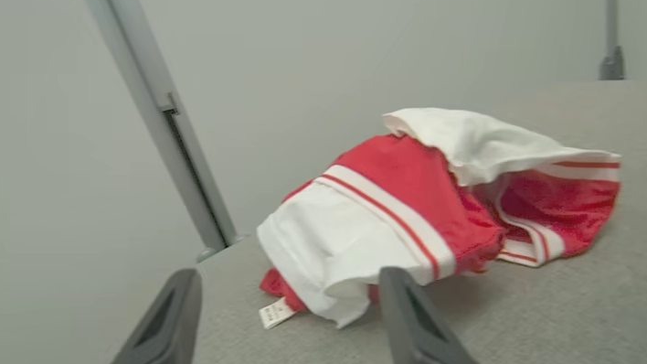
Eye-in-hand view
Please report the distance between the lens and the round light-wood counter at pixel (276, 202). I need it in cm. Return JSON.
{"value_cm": null}
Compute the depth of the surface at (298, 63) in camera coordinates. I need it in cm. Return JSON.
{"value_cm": 75.7}
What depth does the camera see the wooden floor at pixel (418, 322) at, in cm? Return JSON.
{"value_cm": null}
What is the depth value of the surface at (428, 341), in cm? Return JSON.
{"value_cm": 8.1}
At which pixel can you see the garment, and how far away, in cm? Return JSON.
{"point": [412, 201], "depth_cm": 27.5}
